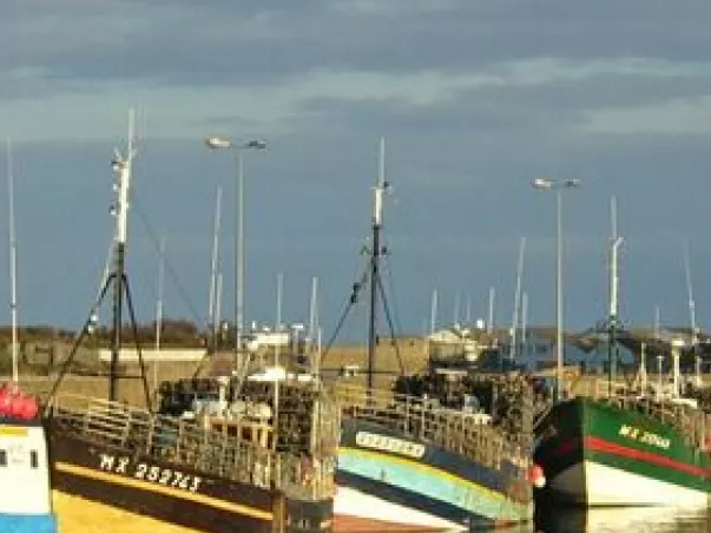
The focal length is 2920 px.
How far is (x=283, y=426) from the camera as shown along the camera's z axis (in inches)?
2582

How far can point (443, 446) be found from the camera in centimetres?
7072

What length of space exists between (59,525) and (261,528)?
502 cm

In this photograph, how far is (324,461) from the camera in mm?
64061

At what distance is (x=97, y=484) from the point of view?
54.8 metres

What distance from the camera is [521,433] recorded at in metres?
76.8

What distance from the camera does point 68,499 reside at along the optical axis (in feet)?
180

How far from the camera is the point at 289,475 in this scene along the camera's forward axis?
203 ft

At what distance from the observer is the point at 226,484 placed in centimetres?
5717

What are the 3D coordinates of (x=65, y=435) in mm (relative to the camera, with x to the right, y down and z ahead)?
(-5247, 3074, 53444)

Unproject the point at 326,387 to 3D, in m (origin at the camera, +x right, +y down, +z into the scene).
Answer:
(-0.69, 2.82, 68.30)

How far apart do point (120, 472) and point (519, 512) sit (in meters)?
21.2

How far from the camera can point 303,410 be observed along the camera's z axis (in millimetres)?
65996

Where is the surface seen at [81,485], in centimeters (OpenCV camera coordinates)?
(-507, 407, 5470)
